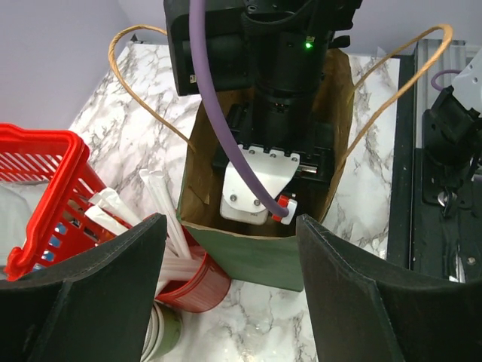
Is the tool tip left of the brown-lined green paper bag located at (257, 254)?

yes

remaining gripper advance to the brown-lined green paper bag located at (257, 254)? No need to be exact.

5 centimeters

